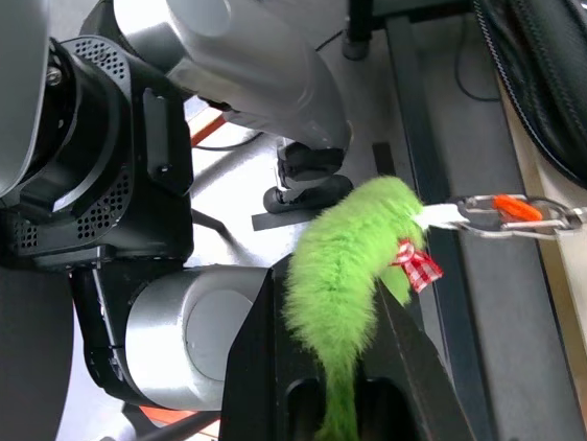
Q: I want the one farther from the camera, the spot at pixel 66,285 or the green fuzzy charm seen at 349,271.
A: the spot at pixel 66,285
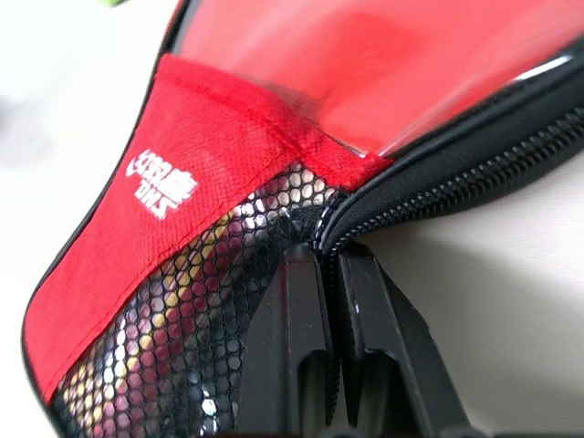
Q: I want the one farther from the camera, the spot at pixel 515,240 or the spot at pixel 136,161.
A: the spot at pixel 136,161
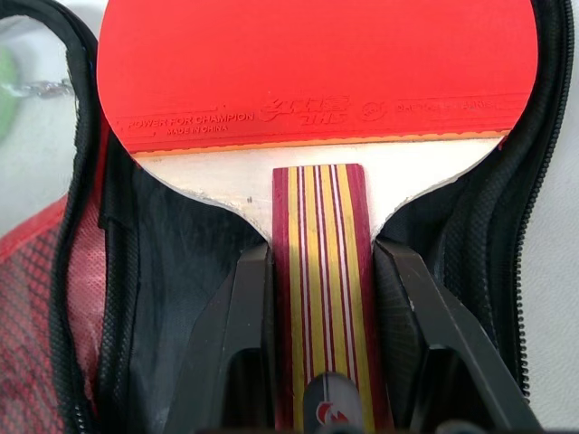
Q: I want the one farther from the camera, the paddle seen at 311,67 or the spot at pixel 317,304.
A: the paddle seen at 311,67
